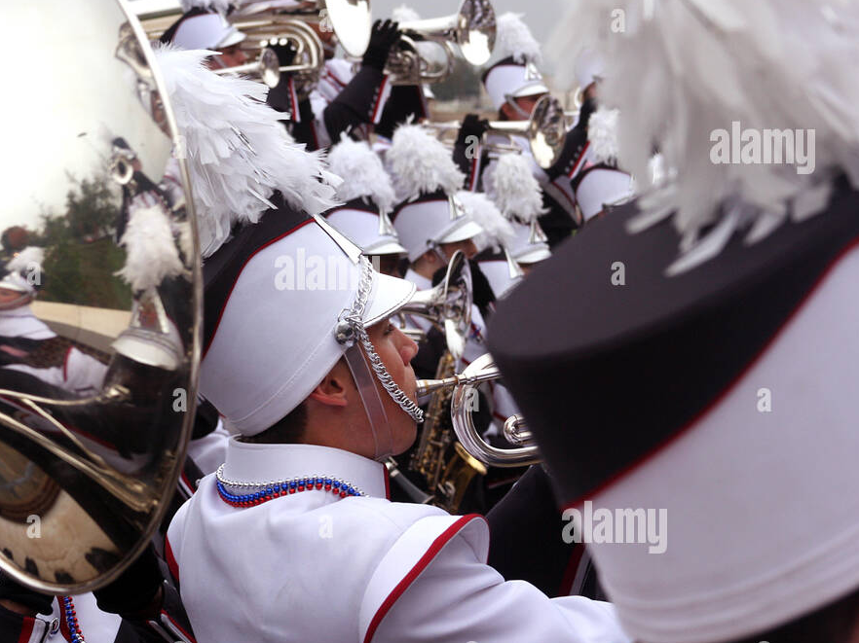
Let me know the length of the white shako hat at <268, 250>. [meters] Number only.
0.50

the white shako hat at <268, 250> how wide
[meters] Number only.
0.20

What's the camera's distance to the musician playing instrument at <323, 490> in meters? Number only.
2.33

